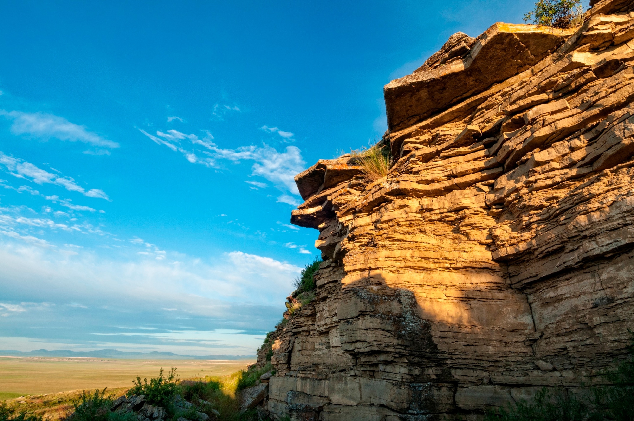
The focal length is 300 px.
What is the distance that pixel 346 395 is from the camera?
8.16 metres

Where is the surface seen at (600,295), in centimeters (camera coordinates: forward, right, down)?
(590, 549, 164)

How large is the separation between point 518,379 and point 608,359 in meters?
1.61

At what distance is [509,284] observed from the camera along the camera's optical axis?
25.2 ft

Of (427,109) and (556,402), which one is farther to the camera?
(427,109)

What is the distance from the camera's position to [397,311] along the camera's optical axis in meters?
7.80

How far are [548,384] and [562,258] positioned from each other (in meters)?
2.57

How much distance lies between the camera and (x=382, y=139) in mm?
14508

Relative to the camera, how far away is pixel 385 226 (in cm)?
936

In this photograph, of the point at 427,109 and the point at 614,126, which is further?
the point at 427,109

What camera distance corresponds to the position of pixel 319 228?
14.6 metres

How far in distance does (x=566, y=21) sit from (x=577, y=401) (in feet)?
35.7

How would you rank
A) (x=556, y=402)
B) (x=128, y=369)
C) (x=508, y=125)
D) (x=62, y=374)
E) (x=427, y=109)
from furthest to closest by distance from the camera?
(x=128, y=369), (x=62, y=374), (x=427, y=109), (x=508, y=125), (x=556, y=402)

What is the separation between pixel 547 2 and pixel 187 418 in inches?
757

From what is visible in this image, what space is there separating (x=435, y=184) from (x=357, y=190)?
4.22 metres

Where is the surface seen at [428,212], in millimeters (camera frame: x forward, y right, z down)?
(9133, 3355, 59)

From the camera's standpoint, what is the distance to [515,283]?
7605mm

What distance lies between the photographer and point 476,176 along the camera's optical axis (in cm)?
892

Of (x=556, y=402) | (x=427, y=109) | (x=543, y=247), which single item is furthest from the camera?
(x=427, y=109)

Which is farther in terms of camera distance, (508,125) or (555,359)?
(508,125)

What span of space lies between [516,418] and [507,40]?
379 inches

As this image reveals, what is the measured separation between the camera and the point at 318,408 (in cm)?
909

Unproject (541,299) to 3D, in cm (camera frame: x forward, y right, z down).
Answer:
(704, 520, 207)
